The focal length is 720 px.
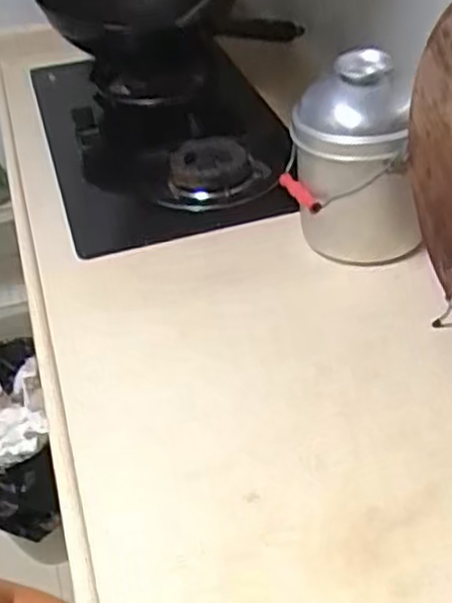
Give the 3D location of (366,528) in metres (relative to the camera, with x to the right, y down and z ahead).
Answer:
(0.129, 0.210, 0.643)

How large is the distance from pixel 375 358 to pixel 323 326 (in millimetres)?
86

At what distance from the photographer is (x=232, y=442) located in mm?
759

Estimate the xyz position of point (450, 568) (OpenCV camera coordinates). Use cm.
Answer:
(19.8, 23.6, 60.4)

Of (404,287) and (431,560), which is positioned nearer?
(431,560)

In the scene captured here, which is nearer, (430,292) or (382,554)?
(382,554)

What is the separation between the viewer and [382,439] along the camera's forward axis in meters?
0.740

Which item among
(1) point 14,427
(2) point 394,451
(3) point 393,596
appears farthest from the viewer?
(1) point 14,427

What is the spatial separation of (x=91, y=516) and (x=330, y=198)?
0.495 meters

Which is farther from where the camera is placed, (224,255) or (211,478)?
(224,255)

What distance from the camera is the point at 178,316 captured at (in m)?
0.959

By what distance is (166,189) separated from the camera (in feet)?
3.856

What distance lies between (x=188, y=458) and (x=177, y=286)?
0.317 metres

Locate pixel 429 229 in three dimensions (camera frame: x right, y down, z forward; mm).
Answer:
(236, -84, 839)

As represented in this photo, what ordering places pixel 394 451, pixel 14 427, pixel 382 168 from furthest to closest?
pixel 14 427 → pixel 382 168 → pixel 394 451

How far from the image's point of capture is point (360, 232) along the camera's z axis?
989 mm

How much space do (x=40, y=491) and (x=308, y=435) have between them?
38.8 centimetres

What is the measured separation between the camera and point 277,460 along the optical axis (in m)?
0.723

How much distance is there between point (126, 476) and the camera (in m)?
0.751

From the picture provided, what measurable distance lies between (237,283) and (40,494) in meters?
0.381

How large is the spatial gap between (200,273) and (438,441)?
41.1cm

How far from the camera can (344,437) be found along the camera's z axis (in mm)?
741

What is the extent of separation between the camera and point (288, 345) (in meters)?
0.879
